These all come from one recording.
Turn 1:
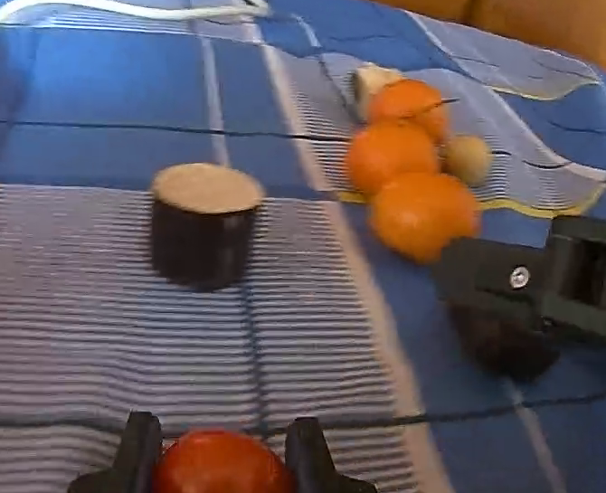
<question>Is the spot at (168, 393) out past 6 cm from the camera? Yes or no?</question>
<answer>Yes</answer>
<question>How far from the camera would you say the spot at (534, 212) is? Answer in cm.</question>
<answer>25.9 cm</answer>
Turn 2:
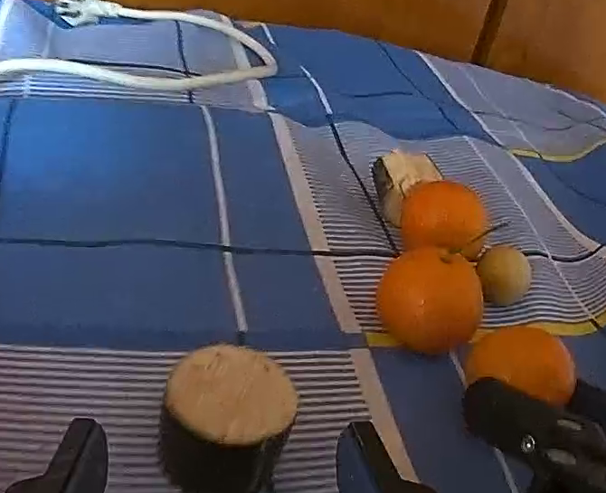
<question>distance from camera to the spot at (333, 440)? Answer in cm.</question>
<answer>16.0 cm</answer>
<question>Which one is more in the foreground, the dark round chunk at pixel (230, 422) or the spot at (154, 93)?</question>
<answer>The dark round chunk at pixel (230, 422)</answer>
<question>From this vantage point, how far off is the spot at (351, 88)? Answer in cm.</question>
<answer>36.1 cm</answer>
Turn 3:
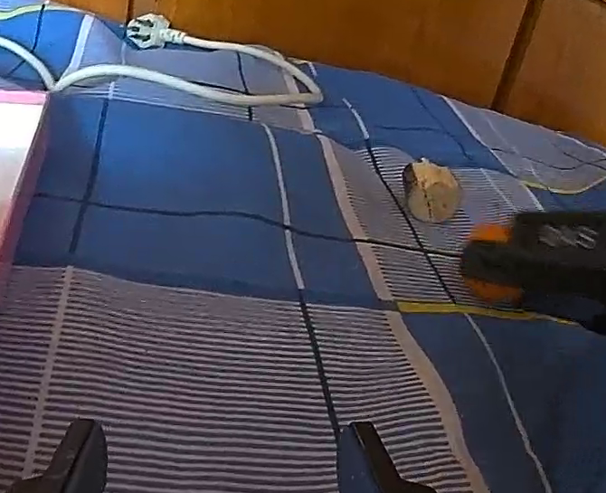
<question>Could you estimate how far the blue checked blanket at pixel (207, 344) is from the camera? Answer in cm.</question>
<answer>19.1 cm</answer>
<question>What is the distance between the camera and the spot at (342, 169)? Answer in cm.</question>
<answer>33.4 cm</answer>
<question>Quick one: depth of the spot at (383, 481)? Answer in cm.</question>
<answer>9.0 cm</answer>
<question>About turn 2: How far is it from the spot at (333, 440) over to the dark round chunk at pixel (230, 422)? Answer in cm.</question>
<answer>4.7 cm</answer>
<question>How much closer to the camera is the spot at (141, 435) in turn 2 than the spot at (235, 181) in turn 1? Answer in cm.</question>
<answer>2.9 cm</answer>
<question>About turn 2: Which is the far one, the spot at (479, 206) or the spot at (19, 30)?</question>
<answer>The spot at (19, 30)</answer>
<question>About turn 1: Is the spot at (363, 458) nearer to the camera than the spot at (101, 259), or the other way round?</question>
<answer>The spot at (363, 458)</answer>
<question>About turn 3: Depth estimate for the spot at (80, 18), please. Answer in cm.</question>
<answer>39.7 cm</answer>
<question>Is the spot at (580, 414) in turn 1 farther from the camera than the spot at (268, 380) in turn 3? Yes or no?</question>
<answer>No</answer>
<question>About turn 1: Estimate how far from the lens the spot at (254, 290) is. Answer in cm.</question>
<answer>17.2 cm</answer>
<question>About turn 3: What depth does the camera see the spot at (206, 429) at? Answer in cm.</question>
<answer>15.9 cm</answer>
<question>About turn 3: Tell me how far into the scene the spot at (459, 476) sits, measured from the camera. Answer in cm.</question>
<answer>17.0 cm</answer>
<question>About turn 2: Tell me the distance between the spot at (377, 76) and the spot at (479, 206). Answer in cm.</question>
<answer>18.8 cm</answer>
